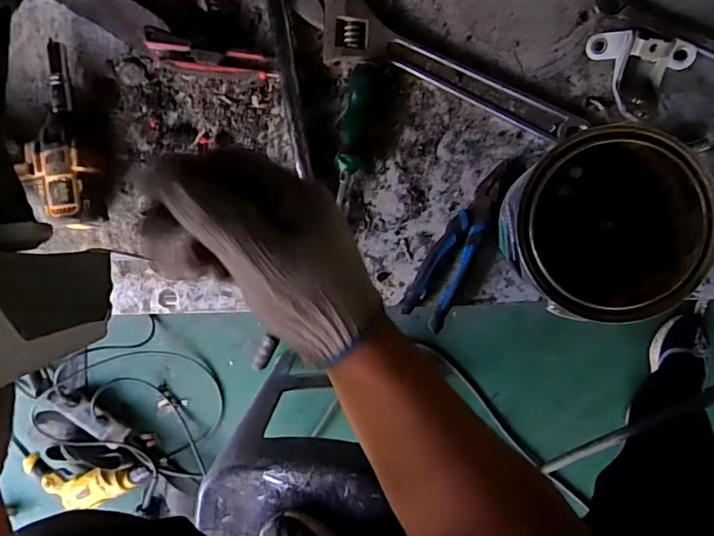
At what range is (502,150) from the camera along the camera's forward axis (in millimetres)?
550

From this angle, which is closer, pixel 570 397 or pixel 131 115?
pixel 131 115

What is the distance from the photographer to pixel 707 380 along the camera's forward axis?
954 millimetres

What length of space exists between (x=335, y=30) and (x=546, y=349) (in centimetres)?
77.5

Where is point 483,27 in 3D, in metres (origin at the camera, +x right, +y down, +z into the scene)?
(0.139, -0.264, 0.547)

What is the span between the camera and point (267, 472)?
0.680 m

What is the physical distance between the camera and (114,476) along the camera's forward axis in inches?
46.14

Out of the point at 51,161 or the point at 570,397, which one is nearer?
the point at 51,161

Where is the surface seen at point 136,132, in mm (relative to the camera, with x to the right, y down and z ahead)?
(-254, -157, 616)

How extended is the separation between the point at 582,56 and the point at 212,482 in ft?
2.257

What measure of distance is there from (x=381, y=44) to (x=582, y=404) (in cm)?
82.5

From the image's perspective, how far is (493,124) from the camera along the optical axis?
54.9cm

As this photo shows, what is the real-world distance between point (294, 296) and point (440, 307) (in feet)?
1.027

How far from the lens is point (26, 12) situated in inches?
24.85

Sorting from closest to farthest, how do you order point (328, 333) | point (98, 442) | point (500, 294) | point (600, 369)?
point (328, 333) < point (500, 294) < point (600, 369) < point (98, 442)

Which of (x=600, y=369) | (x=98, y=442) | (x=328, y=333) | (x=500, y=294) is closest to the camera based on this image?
(x=328, y=333)

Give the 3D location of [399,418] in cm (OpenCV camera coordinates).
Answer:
(2.7, 9.5, 31.8)

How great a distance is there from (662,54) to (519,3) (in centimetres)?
15.8

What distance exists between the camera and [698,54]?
510 millimetres

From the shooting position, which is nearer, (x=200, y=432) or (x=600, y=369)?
(x=600, y=369)

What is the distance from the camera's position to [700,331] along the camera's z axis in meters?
0.994

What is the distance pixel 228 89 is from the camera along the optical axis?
23.47 inches

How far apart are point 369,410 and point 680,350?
0.905 metres
